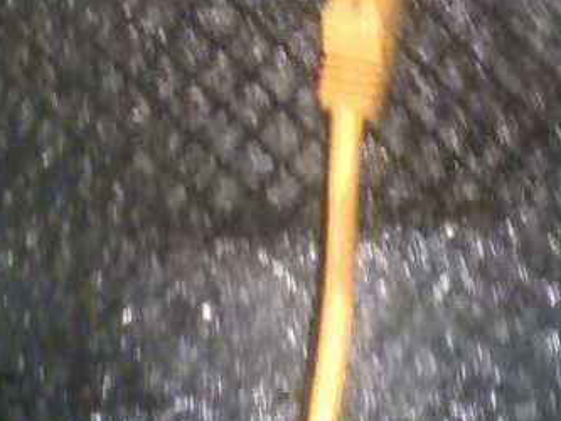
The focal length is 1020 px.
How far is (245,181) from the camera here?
221 millimetres

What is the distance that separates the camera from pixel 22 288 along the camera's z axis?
229mm

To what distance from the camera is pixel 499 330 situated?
0.760 feet

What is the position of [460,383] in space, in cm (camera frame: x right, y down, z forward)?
(4.1, 3.9, 23.6)

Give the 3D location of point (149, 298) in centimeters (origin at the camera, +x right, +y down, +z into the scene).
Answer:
(-2.9, 2.0, 22.9)

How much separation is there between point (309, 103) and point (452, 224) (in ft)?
0.136

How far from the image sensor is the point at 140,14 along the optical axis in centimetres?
20.9

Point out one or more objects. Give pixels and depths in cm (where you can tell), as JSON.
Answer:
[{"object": "plug", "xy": [357, 37], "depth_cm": 20.1}, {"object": "cable", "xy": [341, 248]}]

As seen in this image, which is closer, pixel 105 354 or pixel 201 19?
pixel 201 19

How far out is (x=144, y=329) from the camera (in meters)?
0.232

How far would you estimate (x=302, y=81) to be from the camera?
0.214 m

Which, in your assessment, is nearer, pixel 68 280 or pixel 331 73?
pixel 331 73

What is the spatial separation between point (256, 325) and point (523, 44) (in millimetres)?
84

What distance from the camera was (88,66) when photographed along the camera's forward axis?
0.698ft

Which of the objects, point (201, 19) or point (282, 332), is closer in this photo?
point (201, 19)

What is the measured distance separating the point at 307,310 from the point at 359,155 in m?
0.038

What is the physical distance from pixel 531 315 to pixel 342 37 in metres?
0.078

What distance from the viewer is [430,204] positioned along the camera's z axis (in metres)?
0.223
